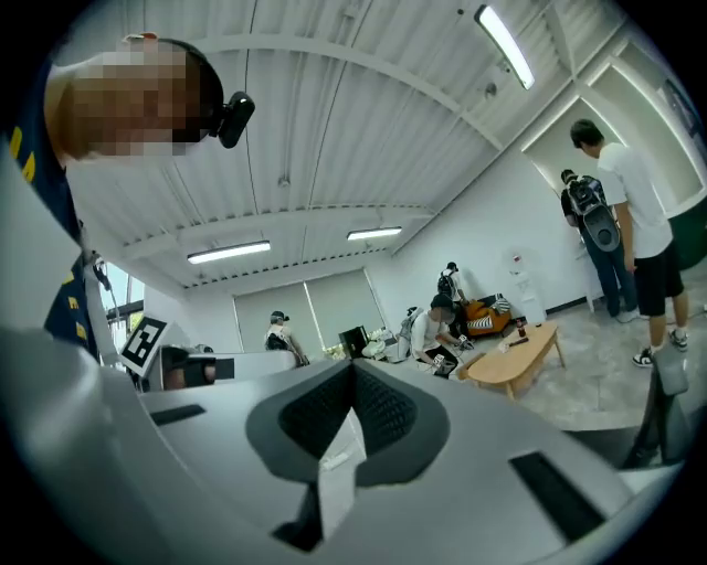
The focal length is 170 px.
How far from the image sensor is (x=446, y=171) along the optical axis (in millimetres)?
2367

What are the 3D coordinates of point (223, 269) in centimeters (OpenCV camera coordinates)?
(-266.4, -16.1, 287.9)

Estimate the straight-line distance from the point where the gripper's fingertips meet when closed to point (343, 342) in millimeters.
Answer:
3839

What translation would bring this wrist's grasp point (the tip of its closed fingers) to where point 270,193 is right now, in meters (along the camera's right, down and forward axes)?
(-1.028, -1.092, 1.684)

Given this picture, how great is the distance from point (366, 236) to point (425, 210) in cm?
160.4

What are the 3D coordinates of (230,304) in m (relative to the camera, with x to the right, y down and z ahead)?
(-2.854, 0.610, 3.285)

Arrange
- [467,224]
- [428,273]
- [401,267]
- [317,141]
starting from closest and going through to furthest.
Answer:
1. [317,141]
2. [467,224]
3. [428,273]
4. [401,267]

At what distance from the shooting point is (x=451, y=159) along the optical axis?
2.106m

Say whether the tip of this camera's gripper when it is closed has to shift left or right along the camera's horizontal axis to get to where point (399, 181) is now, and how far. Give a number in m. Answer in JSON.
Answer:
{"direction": "right", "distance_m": 0.727}

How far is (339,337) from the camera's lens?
3.754 metres

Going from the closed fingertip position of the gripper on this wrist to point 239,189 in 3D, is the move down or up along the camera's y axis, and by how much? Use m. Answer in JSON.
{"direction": "up", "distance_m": 1.064}

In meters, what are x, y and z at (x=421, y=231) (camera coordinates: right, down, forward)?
(1.711, -1.183, 3.953)

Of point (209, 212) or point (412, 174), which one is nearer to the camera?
point (209, 212)

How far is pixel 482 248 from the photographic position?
272.0 centimetres

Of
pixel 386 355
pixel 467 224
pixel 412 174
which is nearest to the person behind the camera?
pixel 412 174

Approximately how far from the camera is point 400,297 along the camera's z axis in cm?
468.1

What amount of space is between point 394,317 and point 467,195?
339.7cm

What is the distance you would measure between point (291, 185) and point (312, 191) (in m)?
0.304

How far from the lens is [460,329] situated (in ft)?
9.113

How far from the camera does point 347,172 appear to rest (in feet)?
6.290

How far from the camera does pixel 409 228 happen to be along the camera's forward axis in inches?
162.26

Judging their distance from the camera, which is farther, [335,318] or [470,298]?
[335,318]

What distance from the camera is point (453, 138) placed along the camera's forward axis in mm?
1699

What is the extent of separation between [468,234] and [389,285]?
2.492 m

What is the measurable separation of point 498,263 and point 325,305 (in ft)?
12.817

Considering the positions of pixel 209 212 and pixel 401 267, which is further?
pixel 401 267

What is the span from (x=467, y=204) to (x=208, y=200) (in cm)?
419.3
